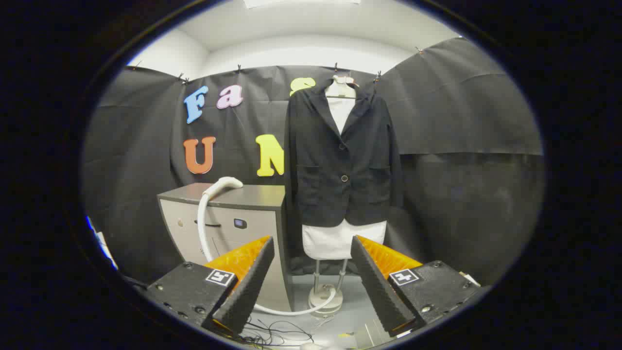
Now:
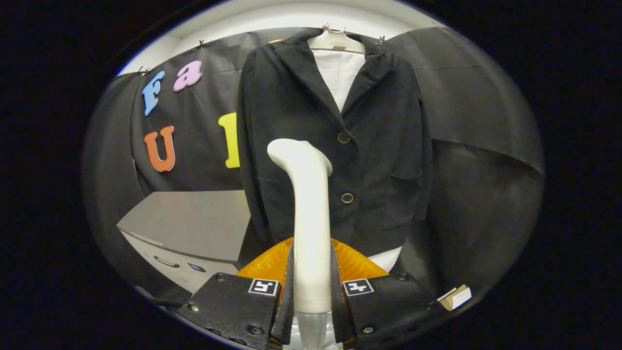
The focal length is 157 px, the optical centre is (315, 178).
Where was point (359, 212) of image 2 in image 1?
[351, 189]
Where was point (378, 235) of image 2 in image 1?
[366, 204]
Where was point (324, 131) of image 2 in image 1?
[332, 143]
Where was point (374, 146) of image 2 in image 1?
[358, 151]
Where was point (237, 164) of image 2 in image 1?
[267, 172]
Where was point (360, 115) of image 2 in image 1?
[351, 136]
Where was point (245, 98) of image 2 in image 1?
[290, 124]
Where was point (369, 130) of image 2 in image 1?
[355, 143]
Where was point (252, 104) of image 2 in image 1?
[296, 127]
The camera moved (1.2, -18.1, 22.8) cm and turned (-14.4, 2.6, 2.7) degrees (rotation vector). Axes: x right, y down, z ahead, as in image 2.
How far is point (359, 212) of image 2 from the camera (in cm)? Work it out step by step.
Same point in image 1: (351, 189)
Lens distortion: too large to triangulate
Depth by eye: about 30.1 cm
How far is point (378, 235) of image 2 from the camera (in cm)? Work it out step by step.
Same point in image 1: (366, 204)
Lens distortion: too large to triangulate
Depth by eye: about 30.9 cm
